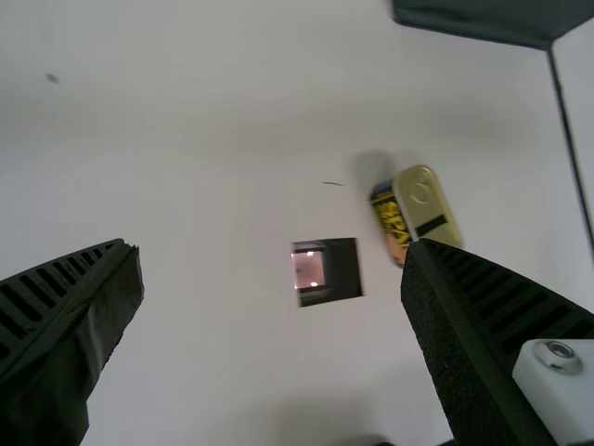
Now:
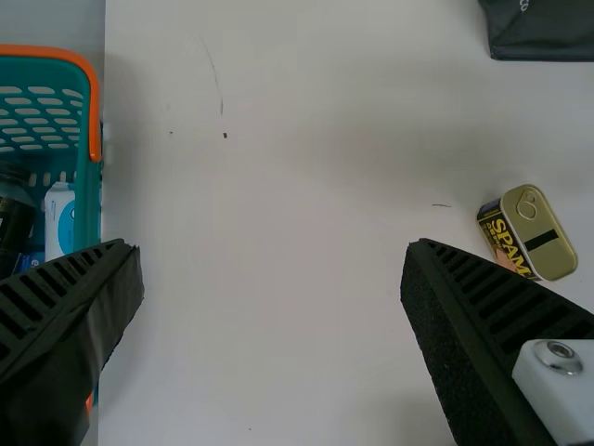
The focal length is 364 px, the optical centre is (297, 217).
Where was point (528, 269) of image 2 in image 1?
hidden
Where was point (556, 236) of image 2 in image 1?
[444, 221]
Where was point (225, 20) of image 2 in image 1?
out of view
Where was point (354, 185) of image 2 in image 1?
[232, 156]
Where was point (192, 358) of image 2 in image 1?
out of view
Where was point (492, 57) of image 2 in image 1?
[395, 20]
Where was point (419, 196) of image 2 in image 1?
[309, 172]
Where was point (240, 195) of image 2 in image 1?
[76, 164]
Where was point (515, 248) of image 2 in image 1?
[406, 234]
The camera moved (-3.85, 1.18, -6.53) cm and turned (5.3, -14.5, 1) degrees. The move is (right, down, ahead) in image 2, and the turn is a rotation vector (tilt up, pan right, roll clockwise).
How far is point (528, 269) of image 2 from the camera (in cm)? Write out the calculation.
Same point in image 1: hidden, so can't triangulate
Estimated depth ≈ 36.9 cm
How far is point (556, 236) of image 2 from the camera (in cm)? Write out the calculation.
Same point in image 1: (444, 221)
Lens distortion: small
Without the rotation = (444, 221) rotated by (-5.3, 14.5, -1) degrees = (568, 254)
Parallax in y = 254 - 236 = 18 px
Pixels from centre = 254 - 217 = 37 px
Depth = (focal length · move down - pixels from centre · move ahead) / parallax = (364 · 1.18 - 37 · (-6.53)) / 18 = (429.52 - (-241.61)) / 18 = 671.13 / 18 = 37.3 cm
